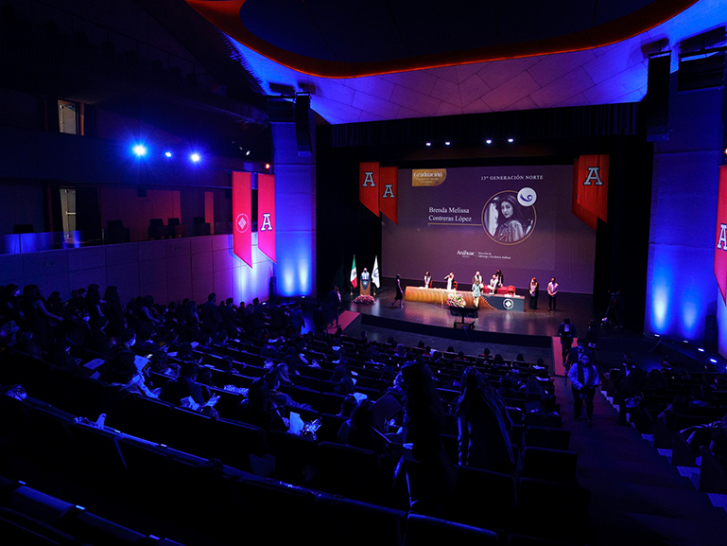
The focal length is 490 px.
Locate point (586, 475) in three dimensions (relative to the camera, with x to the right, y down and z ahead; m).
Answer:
(2.50, 2.26, 5.46)

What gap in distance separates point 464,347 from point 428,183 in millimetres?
8713

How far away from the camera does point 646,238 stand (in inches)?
578

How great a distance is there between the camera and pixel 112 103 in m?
15.5

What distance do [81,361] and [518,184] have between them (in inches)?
676

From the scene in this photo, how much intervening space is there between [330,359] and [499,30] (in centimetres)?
829

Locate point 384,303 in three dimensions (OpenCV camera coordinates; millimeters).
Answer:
(826, 1188, 19283)

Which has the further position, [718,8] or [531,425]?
[718,8]

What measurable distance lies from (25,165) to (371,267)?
45.1 feet

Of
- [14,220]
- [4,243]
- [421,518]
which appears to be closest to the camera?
[421,518]

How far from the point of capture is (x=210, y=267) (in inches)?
707

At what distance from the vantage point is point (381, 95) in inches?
600

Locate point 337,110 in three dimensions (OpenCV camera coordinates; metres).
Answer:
(-0.87, -5.61, 17.04)

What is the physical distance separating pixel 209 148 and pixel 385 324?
9397mm

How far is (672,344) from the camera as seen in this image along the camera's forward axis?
13812mm

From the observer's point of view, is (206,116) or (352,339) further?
(206,116)

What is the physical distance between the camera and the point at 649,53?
11.1 meters

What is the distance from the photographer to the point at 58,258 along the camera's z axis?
12885 mm

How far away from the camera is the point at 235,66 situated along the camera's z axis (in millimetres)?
15753

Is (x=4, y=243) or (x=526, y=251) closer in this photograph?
(x=4, y=243)

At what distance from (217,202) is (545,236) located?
14.6 m

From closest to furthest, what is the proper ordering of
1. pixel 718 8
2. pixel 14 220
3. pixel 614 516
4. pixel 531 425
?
pixel 614 516 → pixel 531 425 → pixel 718 8 → pixel 14 220

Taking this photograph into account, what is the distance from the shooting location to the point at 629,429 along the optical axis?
27.3 feet
